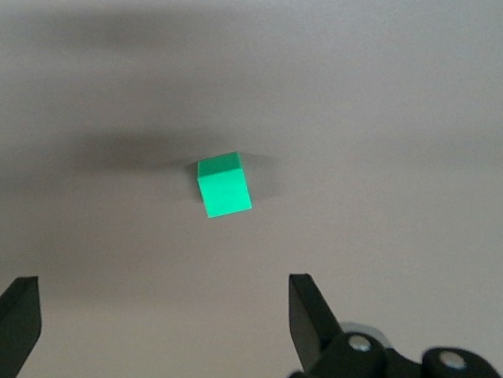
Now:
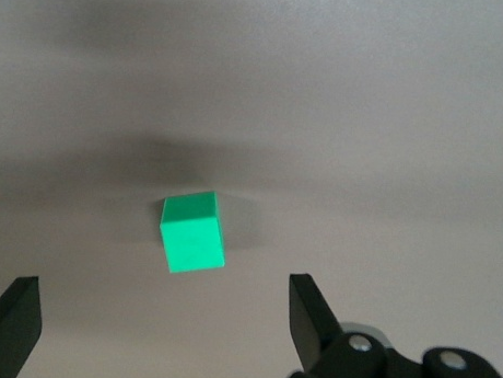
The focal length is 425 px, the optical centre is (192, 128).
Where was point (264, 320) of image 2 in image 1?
[288, 258]
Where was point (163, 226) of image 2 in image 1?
[200, 180]
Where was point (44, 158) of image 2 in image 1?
[98, 137]
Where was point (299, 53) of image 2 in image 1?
[295, 32]
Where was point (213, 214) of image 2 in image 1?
[239, 167]
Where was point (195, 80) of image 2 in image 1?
[214, 62]
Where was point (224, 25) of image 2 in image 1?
[234, 16]
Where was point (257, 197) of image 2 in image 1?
[273, 153]
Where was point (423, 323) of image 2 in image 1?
[422, 248]
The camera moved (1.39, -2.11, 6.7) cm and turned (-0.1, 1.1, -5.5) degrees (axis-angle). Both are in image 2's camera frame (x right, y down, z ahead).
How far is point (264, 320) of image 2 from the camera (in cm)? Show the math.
In image 1: (288, 258)
Lens distortion: small
Without the rotation = (288, 258) rotated by (0.1, -1.1, 5.5) degrees = (267, 265)
Disparity in y = 265 − 320 = -55 px
Pixels from centre = 265 − 128 = 137 px
Depth = (focal length × move down − pixels from centre × move ahead) ÷ disparity = (425 × (-2.11) − 137 × 6.7) ÷ (-55) = (-896.75 − 917.9) ÷ (-55) = -1814.65 ÷ (-55) = 33.0 cm
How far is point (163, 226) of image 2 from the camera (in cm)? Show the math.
In image 1: (200, 180)
Lens distortion: small
Without the rotation = (200, 180) rotated by (0.1, -1.1, 5.5) degrees = (187, 179)
Disparity in y = 179 − 226 = -47 px
Pixels from centre = 179 − 128 = 51 px
Depth = (focal length × move down − pixels from centre × move ahead) ÷ disparity = (425 × (-2.11) − 51 × 6.7) ÷ (-47) = (-896.75 − 341.7) ÷ (-47) = -1238.45 ÷ (-47) = 26.4 cm
